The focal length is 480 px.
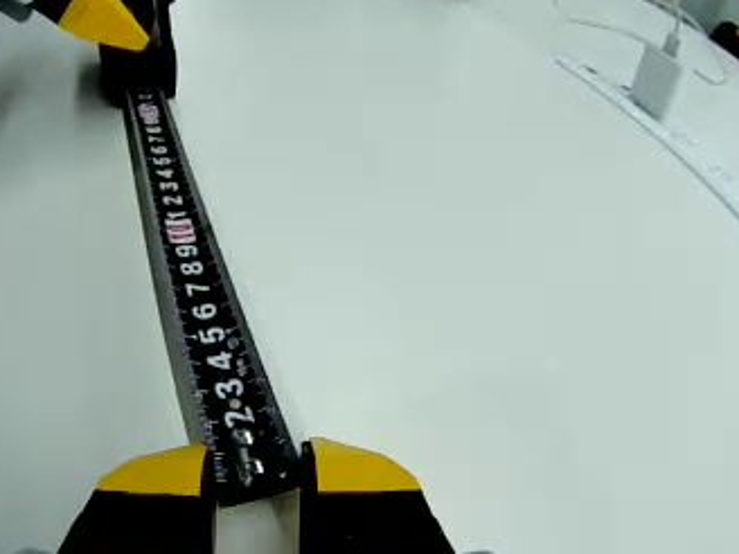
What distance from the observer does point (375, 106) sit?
26.8 cm

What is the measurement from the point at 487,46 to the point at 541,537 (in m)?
0.356

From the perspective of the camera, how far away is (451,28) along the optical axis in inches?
14.86

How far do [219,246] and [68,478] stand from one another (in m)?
0.099

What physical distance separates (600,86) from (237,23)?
308 millimetres

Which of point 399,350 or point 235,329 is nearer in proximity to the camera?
point 235,329

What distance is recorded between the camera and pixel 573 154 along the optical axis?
0.874 feet

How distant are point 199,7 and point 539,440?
16.55 inches

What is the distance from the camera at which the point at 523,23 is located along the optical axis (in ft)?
1.374

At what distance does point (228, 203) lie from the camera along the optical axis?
20.0 centimetres

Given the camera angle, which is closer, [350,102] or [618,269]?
[618,269]

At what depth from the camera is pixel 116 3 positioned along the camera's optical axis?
0.194m

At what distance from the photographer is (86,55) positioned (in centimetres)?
29.0

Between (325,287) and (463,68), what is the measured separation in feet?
0.738

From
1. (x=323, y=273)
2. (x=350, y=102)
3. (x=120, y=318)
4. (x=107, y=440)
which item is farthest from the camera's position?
(x=350, y=102)

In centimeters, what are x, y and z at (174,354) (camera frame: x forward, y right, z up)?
(14.9, -6.3, -2.7)

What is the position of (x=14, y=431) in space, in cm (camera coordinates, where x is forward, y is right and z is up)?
(11.9, -11.0, -5.6)

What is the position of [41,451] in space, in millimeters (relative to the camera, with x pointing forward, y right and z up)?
(117, -98, -60)

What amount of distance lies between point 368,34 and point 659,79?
247 millimetres

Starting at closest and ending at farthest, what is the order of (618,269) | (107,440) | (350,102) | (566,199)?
1. (107,440)
2. (618,269)
3. (566,199)
4. (350,102)

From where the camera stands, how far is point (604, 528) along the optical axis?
0.133 metres

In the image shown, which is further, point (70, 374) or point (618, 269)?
point (618, 269)

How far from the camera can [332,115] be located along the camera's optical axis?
0.256m
